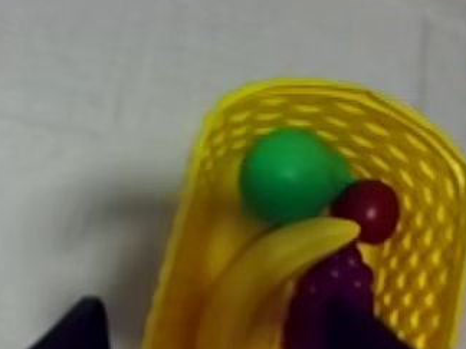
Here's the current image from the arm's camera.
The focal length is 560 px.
### To keep a tool well away from the green toy pear, on which side of the small round red fruit @ x=368, y=208 should it wait, right or left in the image?
Right

### If the image were rotated 180 degrees, which side of the green toy pear would the small round red fruit @ x=368, y=208 be on, left or right?
Left

### If the photo were read like a map with north at the top, which of the green toy pear or the long yellow toy banana would be further north?
The green toy pear

